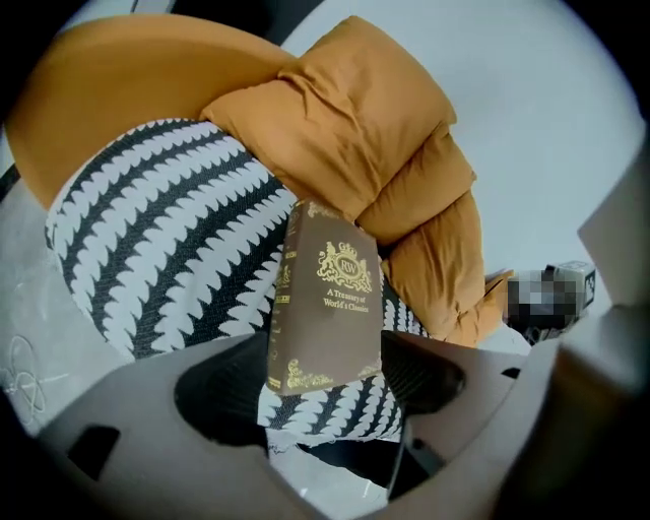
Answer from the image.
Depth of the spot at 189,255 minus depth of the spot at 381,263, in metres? -0.258
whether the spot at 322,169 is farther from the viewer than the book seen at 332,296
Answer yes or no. yes
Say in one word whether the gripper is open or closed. Open
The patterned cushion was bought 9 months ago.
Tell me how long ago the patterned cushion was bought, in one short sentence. The patterned cushion was bought 9 months ago.
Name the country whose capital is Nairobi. Kenya
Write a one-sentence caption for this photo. A robotic gripper reaches around a hardcover volume resting on a patterned cushion beside a puffy orange fabric item.
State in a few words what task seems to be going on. Picking up or placing a book
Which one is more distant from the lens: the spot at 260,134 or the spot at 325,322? spot at 260,134
